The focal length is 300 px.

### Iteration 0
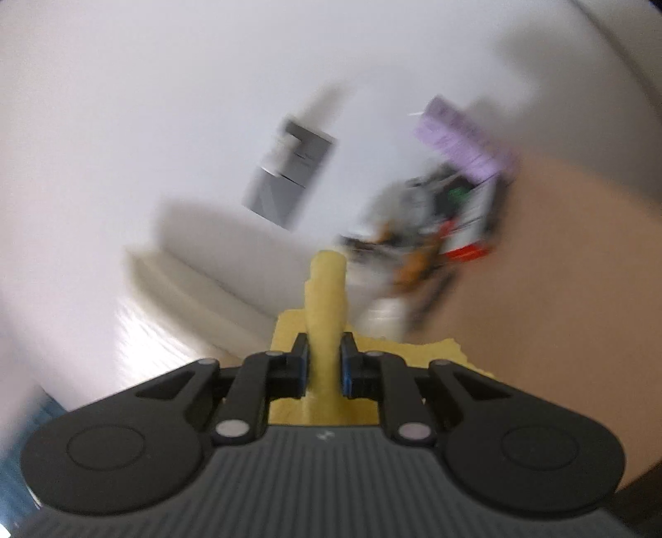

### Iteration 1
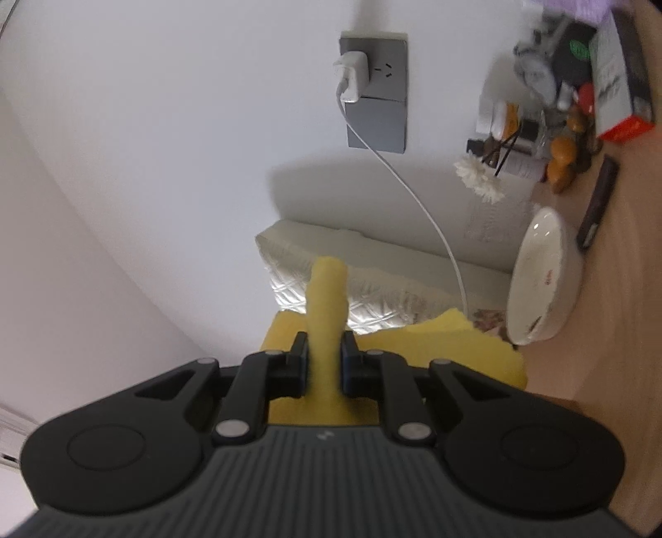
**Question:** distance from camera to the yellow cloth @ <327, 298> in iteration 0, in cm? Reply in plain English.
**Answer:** Roughly 12.7 cm.

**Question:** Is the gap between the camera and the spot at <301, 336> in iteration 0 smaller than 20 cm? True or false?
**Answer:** true

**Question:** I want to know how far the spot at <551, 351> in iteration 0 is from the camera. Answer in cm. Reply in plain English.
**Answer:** That's 13.8 cm.

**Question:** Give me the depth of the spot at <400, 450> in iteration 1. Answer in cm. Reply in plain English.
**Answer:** Roughly 5.0 cm from the viewpoint.

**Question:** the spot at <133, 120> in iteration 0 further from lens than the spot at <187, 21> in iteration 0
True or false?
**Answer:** true

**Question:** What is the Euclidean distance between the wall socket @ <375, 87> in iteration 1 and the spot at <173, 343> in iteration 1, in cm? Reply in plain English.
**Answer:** My estimate is 235.6 cm.

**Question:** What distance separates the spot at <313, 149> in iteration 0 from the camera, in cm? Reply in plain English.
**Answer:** Around 44.6 cm.

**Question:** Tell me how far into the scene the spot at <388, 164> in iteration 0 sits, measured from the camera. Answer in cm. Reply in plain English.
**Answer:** Close to 43.6 cm.

